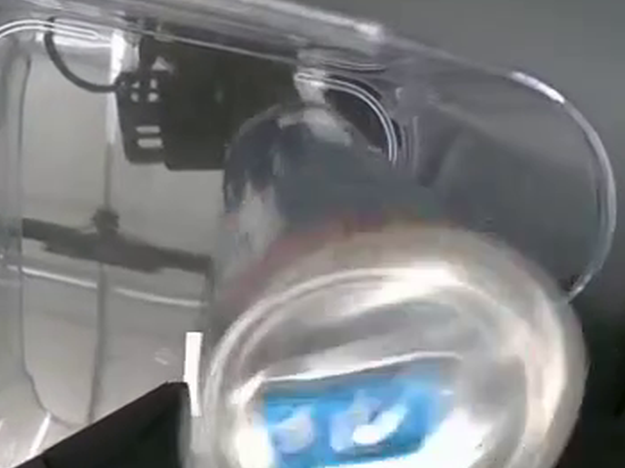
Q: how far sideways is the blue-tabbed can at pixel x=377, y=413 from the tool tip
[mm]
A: 2 millimetres to the right
